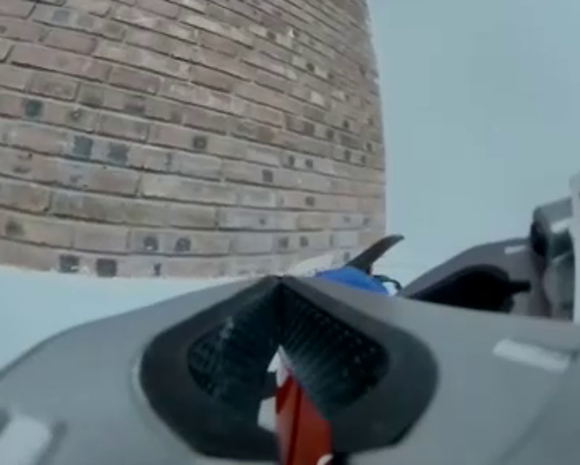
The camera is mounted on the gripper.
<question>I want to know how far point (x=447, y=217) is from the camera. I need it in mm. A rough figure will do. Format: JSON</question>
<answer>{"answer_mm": 794}</answer>
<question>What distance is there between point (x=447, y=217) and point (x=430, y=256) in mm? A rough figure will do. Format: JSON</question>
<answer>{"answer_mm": 151}</answer>
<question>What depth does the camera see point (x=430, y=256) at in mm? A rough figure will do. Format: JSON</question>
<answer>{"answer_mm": 851}</answer>
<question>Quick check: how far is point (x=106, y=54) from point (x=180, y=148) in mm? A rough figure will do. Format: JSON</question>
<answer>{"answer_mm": 276}</answer>
